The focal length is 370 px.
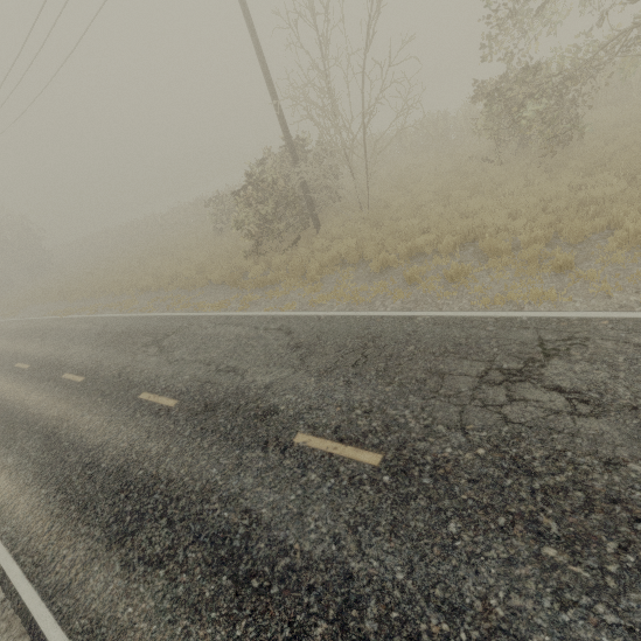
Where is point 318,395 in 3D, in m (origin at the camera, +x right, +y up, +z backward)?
(-0.05, -1.33, -6.54)

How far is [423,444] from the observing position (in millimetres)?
4905

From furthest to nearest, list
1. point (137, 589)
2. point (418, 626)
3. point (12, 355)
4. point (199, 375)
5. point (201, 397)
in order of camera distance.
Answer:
point (12, 355)
point (199, 375)
point (201, 397)
point (137, 589)
point (418, 626)

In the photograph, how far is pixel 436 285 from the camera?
875 centimetres

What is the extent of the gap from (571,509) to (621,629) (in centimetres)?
99

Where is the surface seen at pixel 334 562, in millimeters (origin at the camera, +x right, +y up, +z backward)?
(154, -2691, -4017)

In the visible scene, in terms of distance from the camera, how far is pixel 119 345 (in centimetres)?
1242

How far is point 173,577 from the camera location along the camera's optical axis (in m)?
4.58

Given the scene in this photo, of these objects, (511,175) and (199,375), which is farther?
(511,175)

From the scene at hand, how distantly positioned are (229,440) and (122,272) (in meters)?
20.2

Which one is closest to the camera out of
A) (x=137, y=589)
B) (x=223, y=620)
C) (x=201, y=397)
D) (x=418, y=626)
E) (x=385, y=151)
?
(x=418, y=626)

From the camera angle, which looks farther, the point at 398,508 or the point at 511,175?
the point at 511,175

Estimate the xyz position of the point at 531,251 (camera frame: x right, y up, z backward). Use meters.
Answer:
(4.25, 1.37, -7.68)

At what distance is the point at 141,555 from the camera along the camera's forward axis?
198 inches

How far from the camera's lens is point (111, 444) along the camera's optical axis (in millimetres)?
7562

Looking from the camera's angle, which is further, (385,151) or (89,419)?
(385,151)

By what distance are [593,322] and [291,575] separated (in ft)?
18.5

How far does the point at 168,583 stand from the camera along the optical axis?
4.54m

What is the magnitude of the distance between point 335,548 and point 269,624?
1.00 metres
